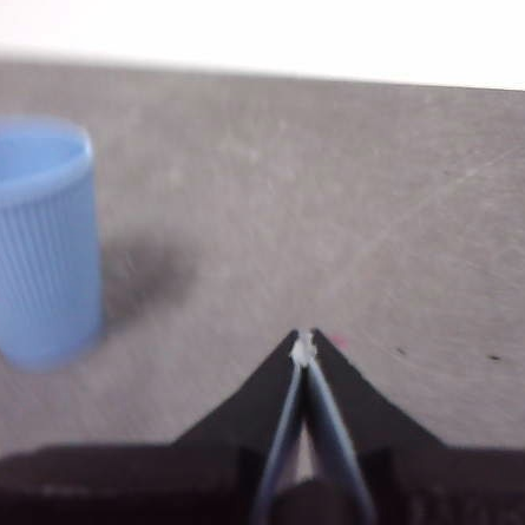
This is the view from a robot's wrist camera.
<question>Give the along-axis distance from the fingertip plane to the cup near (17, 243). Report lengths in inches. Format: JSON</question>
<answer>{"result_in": 4.1}</answer>
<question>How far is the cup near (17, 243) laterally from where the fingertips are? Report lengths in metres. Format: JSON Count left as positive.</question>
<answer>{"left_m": 0.127}</answer>
